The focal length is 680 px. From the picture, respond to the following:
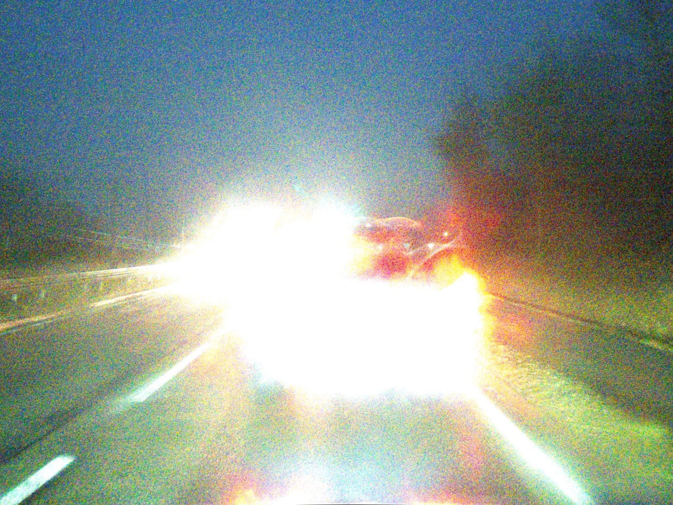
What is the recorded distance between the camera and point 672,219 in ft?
60.5

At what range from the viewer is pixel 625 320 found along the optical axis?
14957 mm

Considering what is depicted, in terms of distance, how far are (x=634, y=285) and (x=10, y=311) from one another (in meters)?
14.7

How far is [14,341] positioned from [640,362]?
9094 mm

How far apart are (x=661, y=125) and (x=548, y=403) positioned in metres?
14.5

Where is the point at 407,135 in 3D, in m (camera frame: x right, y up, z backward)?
(0.60, 0.95, -5.76)

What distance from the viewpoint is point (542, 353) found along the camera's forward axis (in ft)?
30.7

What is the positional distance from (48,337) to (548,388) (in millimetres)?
8066

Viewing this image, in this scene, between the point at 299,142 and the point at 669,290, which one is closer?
the point at 299,142

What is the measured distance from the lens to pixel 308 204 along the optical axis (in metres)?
5.89

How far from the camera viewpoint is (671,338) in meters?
12.3

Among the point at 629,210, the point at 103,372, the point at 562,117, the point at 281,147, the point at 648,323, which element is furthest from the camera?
the point at 562,117

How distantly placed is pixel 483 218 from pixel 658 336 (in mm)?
26069

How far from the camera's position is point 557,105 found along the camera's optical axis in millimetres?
27458

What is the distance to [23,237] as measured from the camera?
36960 mm

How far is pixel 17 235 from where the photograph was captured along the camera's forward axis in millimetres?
36432

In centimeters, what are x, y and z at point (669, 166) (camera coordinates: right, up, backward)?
(870, 214, -1759)

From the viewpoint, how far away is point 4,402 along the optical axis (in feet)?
22.0

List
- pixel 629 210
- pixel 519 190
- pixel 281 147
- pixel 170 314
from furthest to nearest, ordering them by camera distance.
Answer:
1. pixel 519 190
2. pixel 629 210
3. pixel 170 314
4. pixel 281 147

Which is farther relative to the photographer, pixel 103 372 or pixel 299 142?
pixel 103 372

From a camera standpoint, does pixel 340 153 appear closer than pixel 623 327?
Yes

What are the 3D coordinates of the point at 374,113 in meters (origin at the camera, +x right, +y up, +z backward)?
(0.33, 1.14, -5.85)

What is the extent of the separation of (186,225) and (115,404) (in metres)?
25.2
